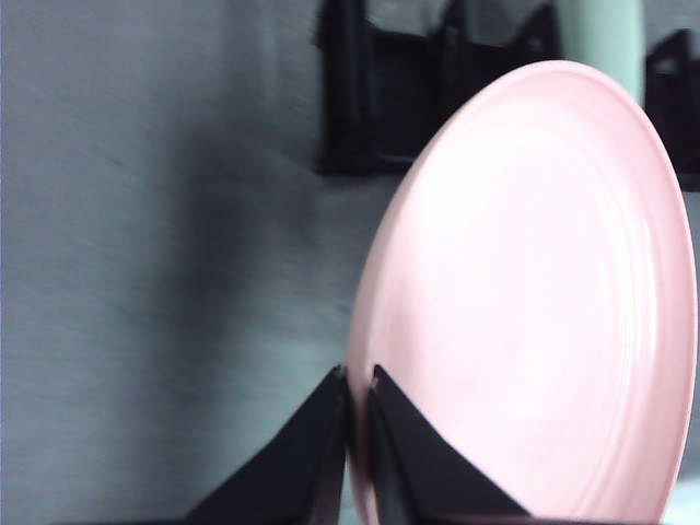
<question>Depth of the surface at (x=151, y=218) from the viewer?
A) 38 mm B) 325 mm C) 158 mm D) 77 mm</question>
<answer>B) 325 mm</answer>
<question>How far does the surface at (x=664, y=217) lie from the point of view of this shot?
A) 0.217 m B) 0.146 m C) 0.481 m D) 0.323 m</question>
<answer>A) 0.217 m</answer>
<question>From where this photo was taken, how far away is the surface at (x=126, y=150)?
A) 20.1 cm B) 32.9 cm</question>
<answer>B) 32.9 cm</answer>
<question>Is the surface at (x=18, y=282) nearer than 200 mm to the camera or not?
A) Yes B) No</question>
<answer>B) No</answer>
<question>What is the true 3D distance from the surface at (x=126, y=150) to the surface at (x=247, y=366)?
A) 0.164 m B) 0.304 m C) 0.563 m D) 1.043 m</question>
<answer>A) 0.164 m</answer>
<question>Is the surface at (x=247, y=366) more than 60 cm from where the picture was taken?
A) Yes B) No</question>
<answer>B) No</answer>
